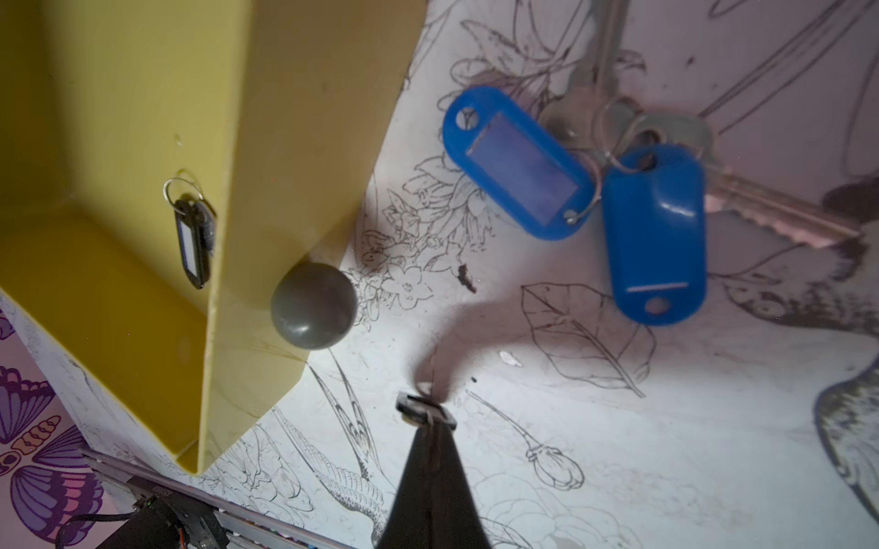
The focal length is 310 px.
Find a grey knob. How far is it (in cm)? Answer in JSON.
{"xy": [312, 298], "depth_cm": 10.0}
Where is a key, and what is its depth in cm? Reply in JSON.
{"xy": [794, 218], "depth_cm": 7.3}
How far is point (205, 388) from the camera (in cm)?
10.1
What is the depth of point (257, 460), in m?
0.246
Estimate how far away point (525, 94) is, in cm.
8.8
